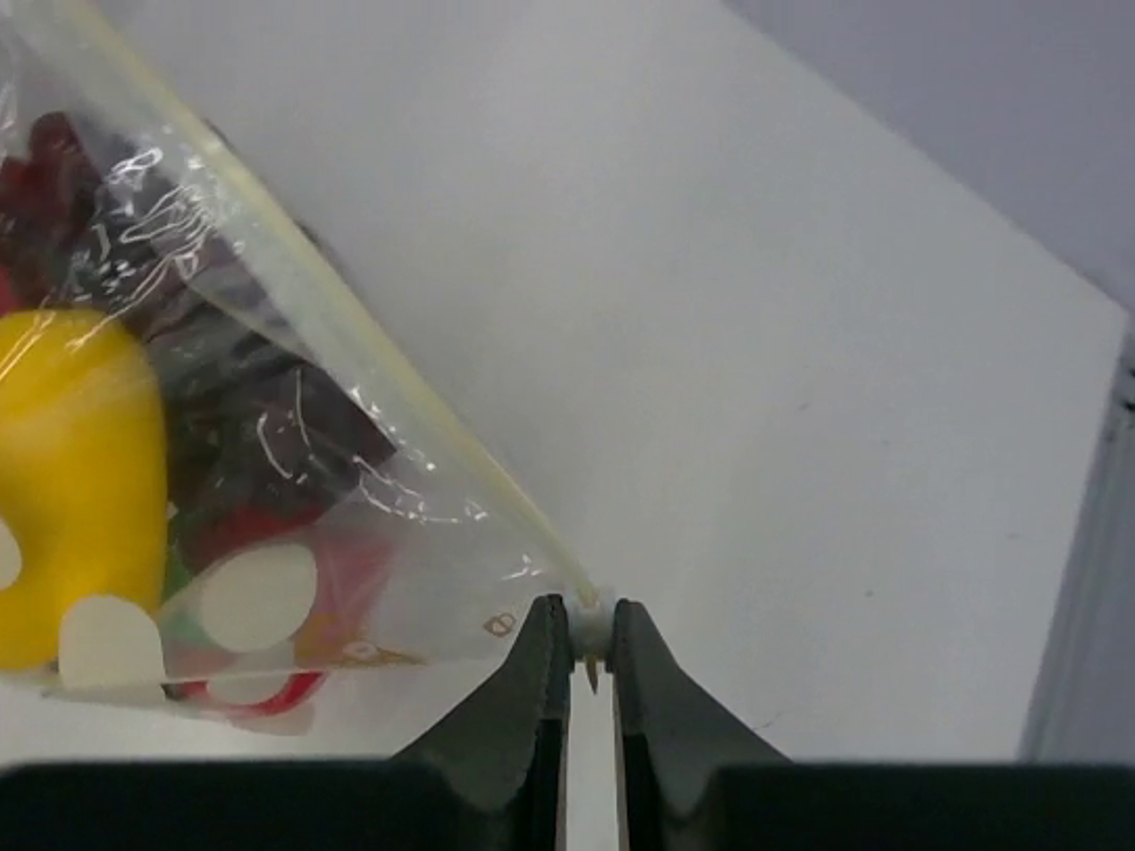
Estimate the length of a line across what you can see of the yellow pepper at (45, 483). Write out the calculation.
Real size ≈ 8.2 cm
Edges: (45, 312), (45, 663)
Size in the image = 663 - 312 = 351 px
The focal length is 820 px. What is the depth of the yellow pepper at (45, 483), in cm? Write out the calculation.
Depth = focal length · real size / size in the image = 820 · 8.2 / 351 = 19.2 cm
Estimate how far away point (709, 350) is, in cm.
47.5
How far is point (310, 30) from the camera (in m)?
0.422
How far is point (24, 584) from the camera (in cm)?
18.3
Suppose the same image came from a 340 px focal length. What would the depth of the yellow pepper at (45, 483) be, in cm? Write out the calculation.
Depth = focal length · real size / size in the image = 340 · 8.2 / 351 = 7.9 cm
